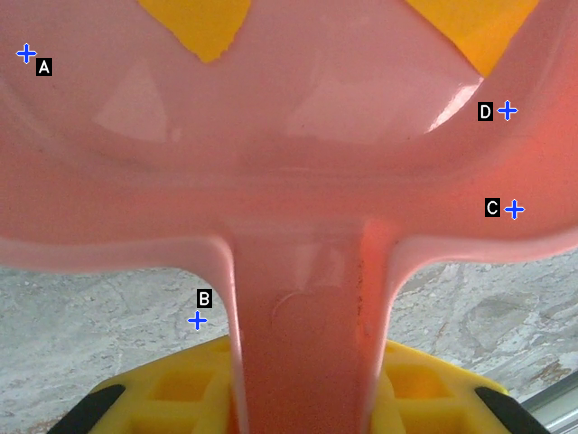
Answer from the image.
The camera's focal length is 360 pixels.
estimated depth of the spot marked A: 7.5 cm.
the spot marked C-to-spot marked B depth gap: 6.7 cm.
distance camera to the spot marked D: 8.2 cm.
